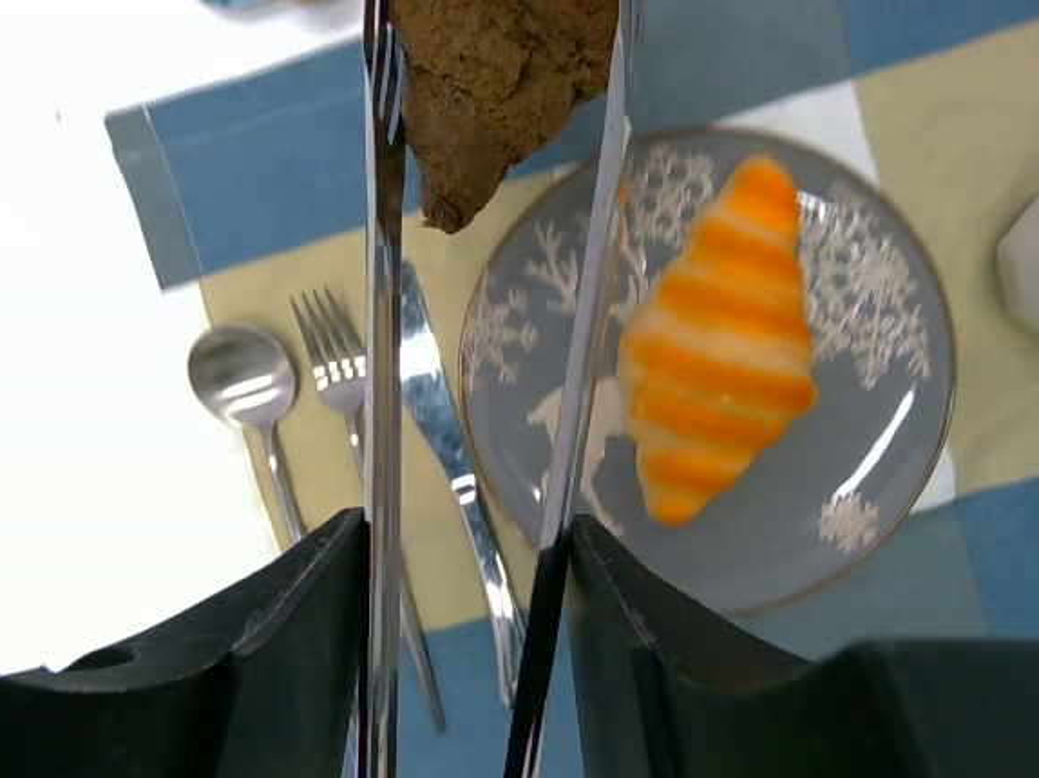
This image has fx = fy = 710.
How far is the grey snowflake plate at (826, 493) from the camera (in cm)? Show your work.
Actual size ≈ 20.5 cm
Edges: (740, 613), (811, 152)
Size in the image = √((811 - 740)² + (613 - 152)²) = 466 px
Distance = focal length × actual size / size in the image = 710 × 20.5 / 466 = 31.2 cm
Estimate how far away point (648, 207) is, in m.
0.31
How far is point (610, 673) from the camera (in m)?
0.09
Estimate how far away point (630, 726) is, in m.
0.08
